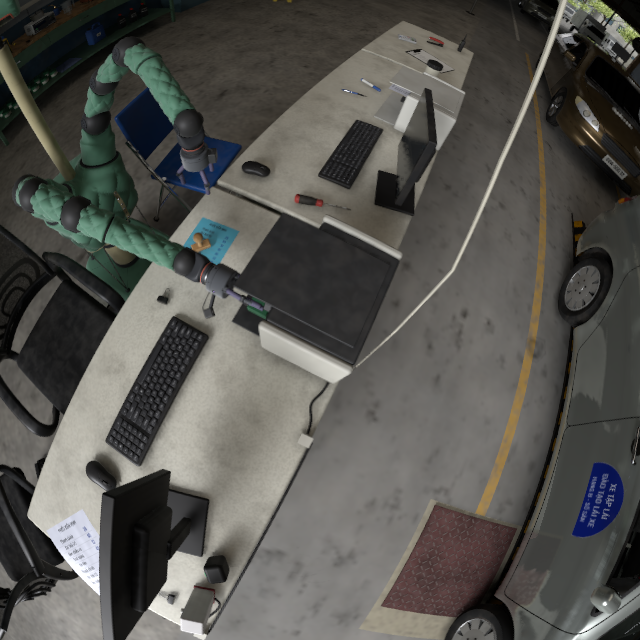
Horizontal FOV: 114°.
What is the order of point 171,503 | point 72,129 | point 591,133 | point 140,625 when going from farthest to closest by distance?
point 591,133 > point 72,129 > point 140,625 > point 171,503

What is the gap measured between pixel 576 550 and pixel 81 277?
2437 mm

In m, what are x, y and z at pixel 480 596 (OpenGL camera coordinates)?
(1.033, -1.780, -1.335)

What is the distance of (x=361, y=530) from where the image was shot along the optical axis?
56.58 inches

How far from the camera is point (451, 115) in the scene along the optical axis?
3.678ft

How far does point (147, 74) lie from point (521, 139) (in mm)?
3801

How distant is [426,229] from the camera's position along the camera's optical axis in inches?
81.37

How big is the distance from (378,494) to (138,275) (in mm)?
1706

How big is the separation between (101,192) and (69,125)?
7.628ft

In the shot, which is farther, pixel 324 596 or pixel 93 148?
pixel 324 596

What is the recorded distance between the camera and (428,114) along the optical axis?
2.540 ft

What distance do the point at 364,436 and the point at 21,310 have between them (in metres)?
1.792

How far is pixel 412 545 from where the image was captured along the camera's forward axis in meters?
1.435

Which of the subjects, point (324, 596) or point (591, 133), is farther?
point (591, 133)

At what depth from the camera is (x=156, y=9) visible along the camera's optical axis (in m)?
2.562

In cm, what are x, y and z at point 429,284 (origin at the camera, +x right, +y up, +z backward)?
(68.9, 22.3, -193.3)

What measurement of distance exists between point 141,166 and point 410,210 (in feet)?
6.437

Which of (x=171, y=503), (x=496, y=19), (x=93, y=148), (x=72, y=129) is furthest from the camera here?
(x=496, y=19)

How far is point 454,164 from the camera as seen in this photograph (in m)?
2.354

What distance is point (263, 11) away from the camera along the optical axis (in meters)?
3.046

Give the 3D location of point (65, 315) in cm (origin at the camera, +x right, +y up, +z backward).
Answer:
(-106.6, 1.9, -105.2)

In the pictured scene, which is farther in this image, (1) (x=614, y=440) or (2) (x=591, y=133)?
(2) (x=591, y=133)

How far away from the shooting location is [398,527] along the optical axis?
1.463m
